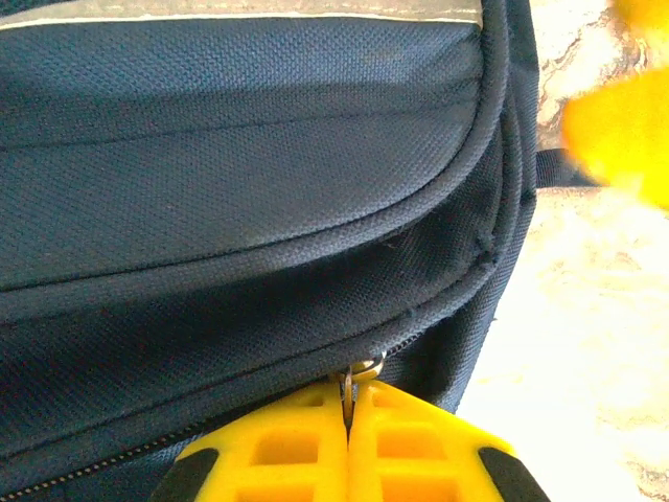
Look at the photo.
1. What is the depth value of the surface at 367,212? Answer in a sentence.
The distance between the camera and the surface at 367,212 comes out to 8.6 cm.
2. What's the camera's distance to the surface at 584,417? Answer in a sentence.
From the viewpoint of this photo, the surface at 584,417 is 22.9 cm away.
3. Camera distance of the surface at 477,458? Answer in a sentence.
In camera coordinates, the surface at 477,458 has a depth of 6.0 cm.
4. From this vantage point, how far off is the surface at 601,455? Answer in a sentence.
The scene depth at the surface at 601,455 is 22.9 cm.
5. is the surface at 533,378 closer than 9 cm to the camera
Nope
